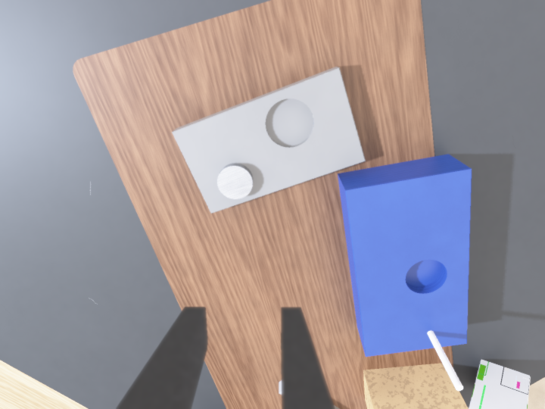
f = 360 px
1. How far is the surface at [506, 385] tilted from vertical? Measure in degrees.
0
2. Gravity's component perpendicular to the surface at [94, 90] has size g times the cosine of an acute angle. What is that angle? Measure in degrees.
0
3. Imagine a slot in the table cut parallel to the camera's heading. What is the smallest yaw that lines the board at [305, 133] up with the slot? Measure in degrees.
68
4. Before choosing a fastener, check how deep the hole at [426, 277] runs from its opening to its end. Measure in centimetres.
0.9
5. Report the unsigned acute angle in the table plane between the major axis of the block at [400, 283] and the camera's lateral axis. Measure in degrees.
79
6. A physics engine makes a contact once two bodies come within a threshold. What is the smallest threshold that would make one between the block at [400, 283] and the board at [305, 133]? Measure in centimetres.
0.7
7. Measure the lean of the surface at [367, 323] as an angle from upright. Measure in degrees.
90
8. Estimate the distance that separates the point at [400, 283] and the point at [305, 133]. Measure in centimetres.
13.1
